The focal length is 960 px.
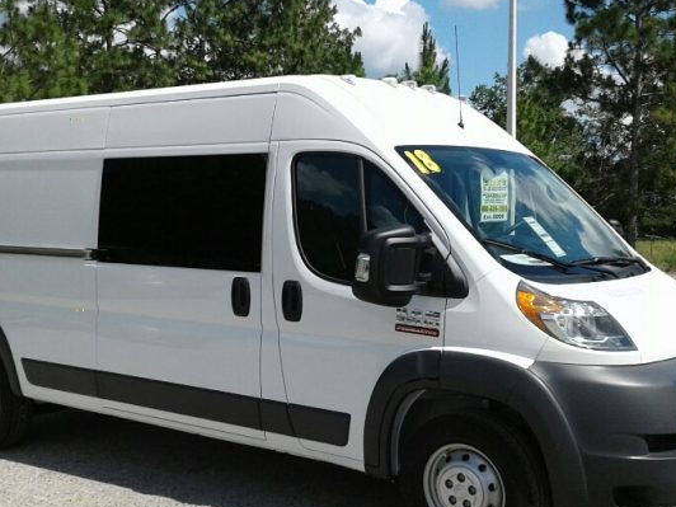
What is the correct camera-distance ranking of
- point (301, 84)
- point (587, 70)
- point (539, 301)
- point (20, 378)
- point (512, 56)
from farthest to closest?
point (587, 70), point (512, 56), point (20, 378), point (301, 84), point (539, 301)

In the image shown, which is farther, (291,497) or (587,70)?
(587,70)

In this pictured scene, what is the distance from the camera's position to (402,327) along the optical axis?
15.6 feet

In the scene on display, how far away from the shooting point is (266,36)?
1321 inches

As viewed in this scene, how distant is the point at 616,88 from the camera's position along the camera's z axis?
34.6 m

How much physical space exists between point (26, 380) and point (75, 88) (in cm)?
1378

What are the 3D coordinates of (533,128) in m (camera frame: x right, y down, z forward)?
(7.25, -4.63, 35.63)

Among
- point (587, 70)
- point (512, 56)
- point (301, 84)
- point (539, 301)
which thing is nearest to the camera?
point (539, 301)

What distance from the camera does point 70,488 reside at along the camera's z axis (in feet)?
19.7

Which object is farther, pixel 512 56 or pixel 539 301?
pixel 512 56

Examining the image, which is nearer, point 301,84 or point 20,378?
point 301,84

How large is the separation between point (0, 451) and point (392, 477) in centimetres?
336

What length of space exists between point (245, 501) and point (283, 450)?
1.86ft

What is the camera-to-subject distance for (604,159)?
121 feet

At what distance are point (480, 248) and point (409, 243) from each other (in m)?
0.37

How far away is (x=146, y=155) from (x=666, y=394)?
11.0 feet

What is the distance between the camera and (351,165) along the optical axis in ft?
16.7

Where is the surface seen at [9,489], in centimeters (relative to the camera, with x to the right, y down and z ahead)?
(-205, 148, 597)

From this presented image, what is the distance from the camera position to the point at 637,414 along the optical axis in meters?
4.28

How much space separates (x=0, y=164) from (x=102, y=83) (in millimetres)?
20562

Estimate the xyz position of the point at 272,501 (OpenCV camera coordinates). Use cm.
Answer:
(-39, 147, 568)

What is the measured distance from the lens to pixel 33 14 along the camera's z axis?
62.3 feet

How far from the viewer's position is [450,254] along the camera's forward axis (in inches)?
184
